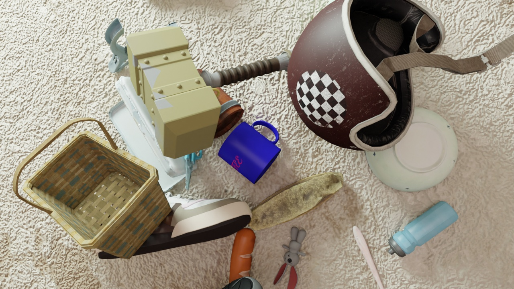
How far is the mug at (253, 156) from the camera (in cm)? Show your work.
Opposite edges: (271, 124), (234, 169)
True span across the view ≈ 10.5 cm
Span in pixels = √((271 - 234)² + (169 - 124)²) = 58 px
Focal length ≈ 370 px
Distance = focal length · true span / span in pixels = 370 · 10.5 / 58 = 67.0 cm
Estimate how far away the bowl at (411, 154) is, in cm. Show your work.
Opposite edges: (384, 183), (450, 125)
True span across the view ≈ 15.1 cm
Span in pixels = √((450 - 384)² + (183 - 125)²) = 88 px
Distance = focal length · true span / span in pixels = 370 · 15.1 / 88 = 63.5 cm
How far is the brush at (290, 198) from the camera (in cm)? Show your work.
Opposite edges: (249, 223), (342, 176)
True span across the view ≈ 19.1 cm
Span in pixels = √((342 - 249)² + (223 - 176)²) = 104 px
Distance = focal length · true span / span in pixels = 370 · 19.1 / 104 = 68.0 cm
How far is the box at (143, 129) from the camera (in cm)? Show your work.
Opposite edges: (115, 83), (181, 180)
True span across the view ≈ 21.7 cm
Span in pixels = √((181 - 115)² + (180 - 83)²) = 117 px
Distance = focal length · true span / span in pixels = 370 · 21.7 / 117 = 68.6 cm
